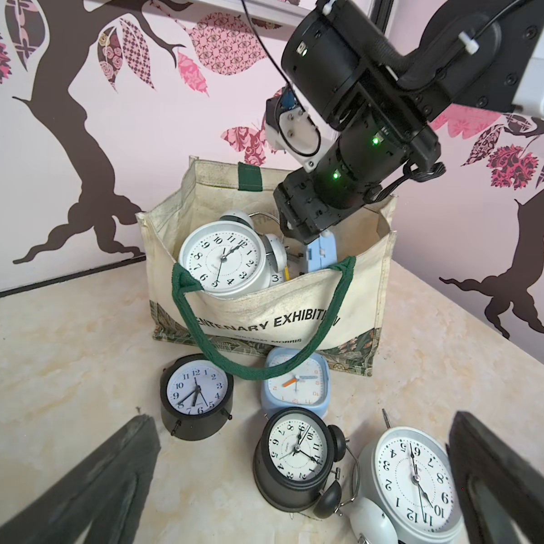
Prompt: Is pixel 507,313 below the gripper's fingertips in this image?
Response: no

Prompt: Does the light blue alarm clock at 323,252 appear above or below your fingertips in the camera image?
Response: above

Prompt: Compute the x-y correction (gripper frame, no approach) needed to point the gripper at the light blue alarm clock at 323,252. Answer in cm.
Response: right 2.8cm, then down 5.3cm

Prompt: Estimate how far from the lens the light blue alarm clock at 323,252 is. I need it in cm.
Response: 32.8cm

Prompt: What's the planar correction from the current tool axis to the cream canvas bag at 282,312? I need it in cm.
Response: left 1.6cm, then down 10.6cm

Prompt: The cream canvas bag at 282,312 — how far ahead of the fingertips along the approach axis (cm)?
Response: 20.6cm

